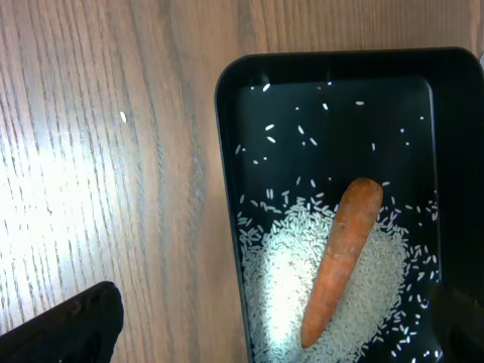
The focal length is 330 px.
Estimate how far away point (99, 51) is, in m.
0.204
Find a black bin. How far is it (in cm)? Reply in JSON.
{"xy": [232, 151], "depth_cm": 22.3}
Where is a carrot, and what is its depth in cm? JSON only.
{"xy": [340, 251], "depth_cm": 22.7}
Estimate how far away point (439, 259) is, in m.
0.277
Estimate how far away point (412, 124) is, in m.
0.258
